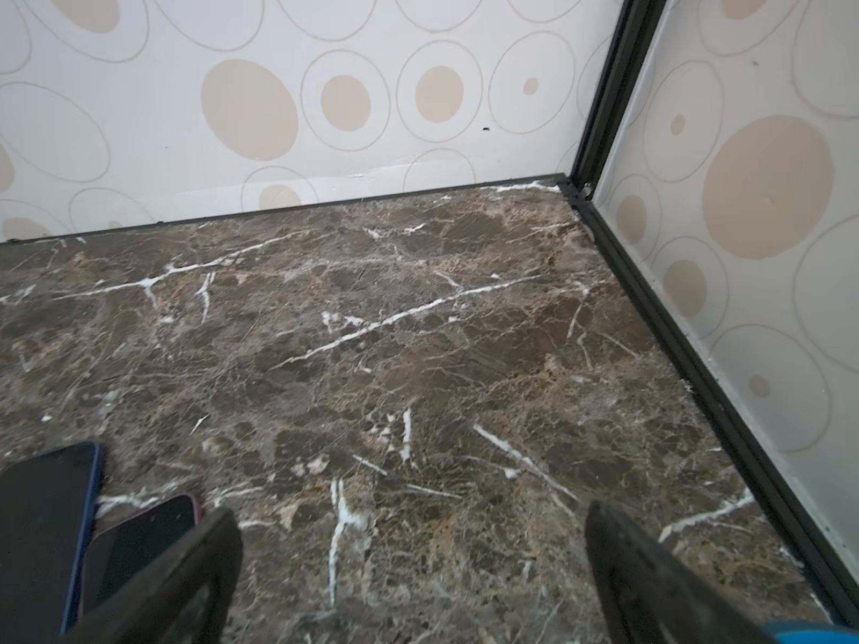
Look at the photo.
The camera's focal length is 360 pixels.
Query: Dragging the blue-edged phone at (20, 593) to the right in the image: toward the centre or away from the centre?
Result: Toward the centre.
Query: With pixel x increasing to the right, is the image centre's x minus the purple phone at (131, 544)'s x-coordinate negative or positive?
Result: Positive.
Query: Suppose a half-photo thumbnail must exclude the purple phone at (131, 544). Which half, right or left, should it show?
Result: Right.
